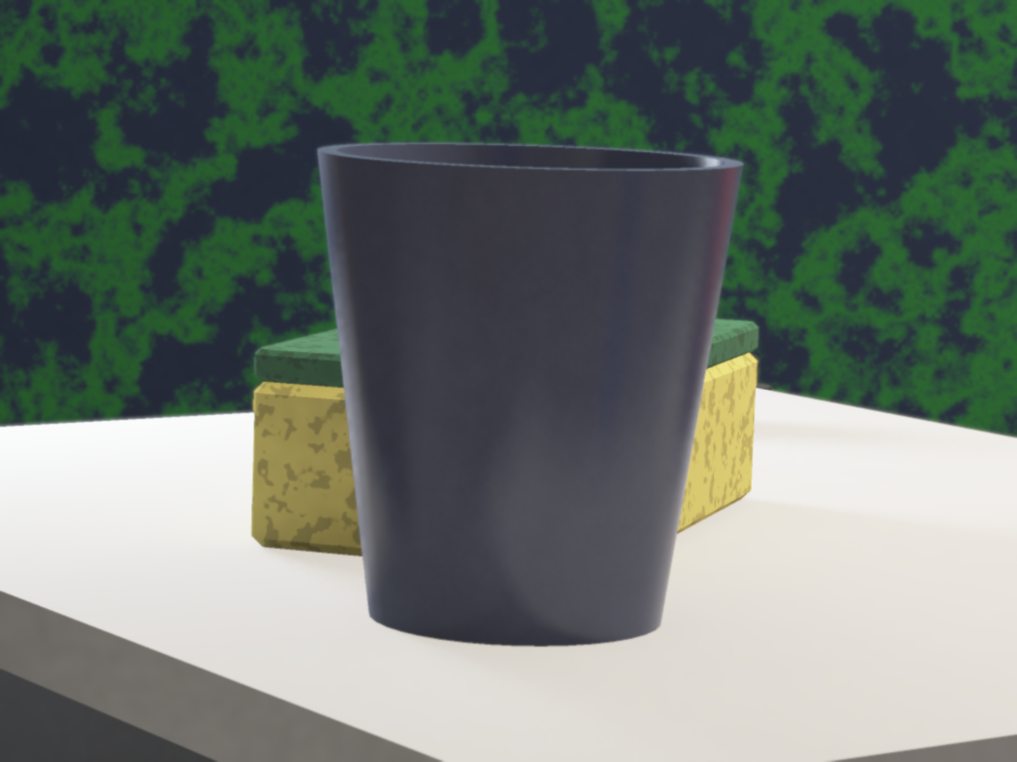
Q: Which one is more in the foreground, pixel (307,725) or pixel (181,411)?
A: Pixel (307,725)
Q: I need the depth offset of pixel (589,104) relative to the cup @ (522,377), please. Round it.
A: 3.9 m
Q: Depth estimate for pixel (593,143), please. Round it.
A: 4.4 m
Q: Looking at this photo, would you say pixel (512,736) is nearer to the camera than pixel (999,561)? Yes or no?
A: Yes
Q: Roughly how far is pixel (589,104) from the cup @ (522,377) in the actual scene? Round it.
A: 3.9 m
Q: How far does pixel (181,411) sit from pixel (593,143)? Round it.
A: 0.7 m
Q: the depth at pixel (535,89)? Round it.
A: 4.4 m
